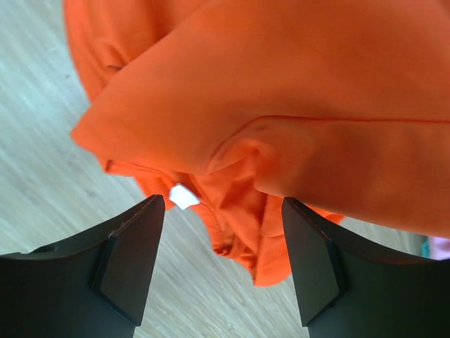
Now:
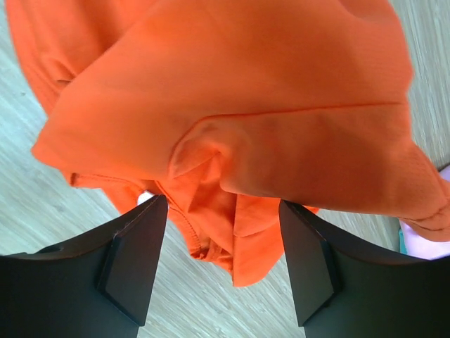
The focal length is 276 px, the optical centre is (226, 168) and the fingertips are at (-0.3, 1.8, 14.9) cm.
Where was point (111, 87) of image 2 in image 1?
[161, 78]
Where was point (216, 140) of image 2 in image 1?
[263, 141]
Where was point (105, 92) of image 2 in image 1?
[154, 83]
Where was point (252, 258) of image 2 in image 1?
[276, 259]
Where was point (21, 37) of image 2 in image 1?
[74, 19]
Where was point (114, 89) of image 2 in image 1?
[163, 80]
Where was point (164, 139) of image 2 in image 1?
[210, 134]
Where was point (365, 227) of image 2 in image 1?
[389, 238]
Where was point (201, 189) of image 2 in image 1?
[234, 186]
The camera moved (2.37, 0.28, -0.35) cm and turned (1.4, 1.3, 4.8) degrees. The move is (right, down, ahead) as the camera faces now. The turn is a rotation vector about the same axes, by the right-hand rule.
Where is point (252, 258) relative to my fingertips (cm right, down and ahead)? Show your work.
Match in image 1: (276, 259)
Lens distortion: small
Corrected for the turn = (276, 259) rotated by (-1.4, -1.3, -4.8) degrees = (278, 262)
Shift in x = 278 - 252 = 26 px
Pixels from centre = 278 - 226 = 52 px
Depth = (focal length · move right - pixels from centre · move ahead) / shift = (276 · 2.37 - 52 · (-0.35)) / 26 = (654.12 - (-18.2)) / 26 = 672.32 / 26 = 25.9 cm
Right of the camera = (x - centre x) · depth / focal length = (252 - 226) · 25.9 / 276 = 2.4 cm
Down from the camera = (y - centre y) · depth / focal length = (258 - 168) · 25.9 / 276 = 8.4 cm
From the fingertips = (right, down, depth) - fingertips = (2.4, 8.4, 25.9) - (-0.3, 1.8, 14.9) = (2.7, 6.6, 11.0) cm
Between the fingers? no
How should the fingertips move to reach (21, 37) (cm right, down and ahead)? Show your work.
Match in image 1: (74, 19)
Lens distortion: small
Corrected for the turn = (74, 19) rotated by (-1.4, -1.3, -4.8) degrees = (56, 39)
Shift in x = 56 - 21 = 35 px
Pixels from centre = 56 - 226 = -170 px
Depth = (focal length · move right - pixels from centre · move ahead) / shift = (276 · 2.37 - (-170) · (-0.35)) / 35 = (654.12 - 59.5) / 35 = 594.62 / 35 = 17.0 cm
Right of the camera ≈ -12.8 cm
Down from the camera ≈ -8.2 cm
From the fingertips = (right, down, depth) - fingertips = (-12.8, -8.2, 17.0) - (-0.3, 1.8, 14.9) = (-12.5, -10.0, 2.1) cm
Between the fingers? no
